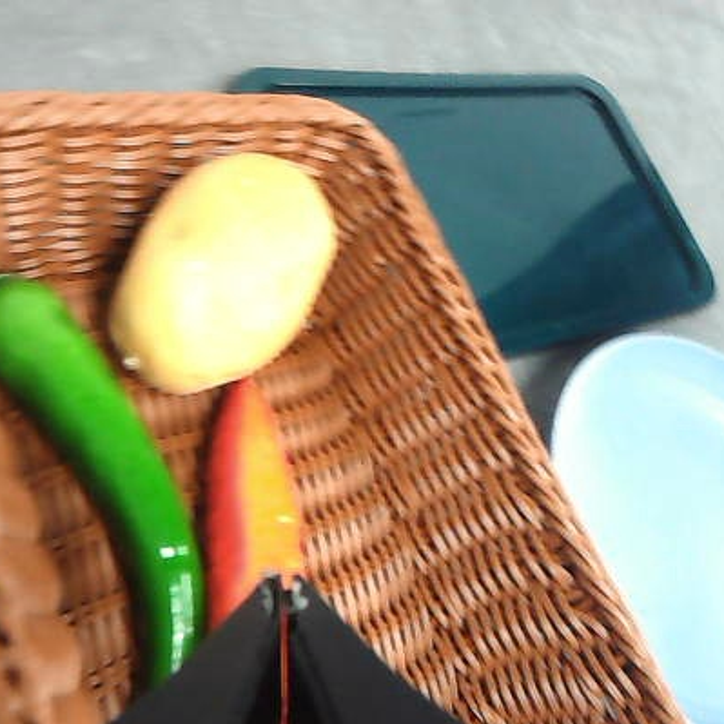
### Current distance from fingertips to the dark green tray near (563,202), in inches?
15 in

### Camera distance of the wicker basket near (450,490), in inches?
12 in

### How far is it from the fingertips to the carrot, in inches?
5 in

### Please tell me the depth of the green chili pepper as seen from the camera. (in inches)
10 in

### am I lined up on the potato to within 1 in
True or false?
false

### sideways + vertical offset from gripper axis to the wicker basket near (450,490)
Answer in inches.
2 in to the right, 2 in down

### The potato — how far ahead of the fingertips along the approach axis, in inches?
6 in

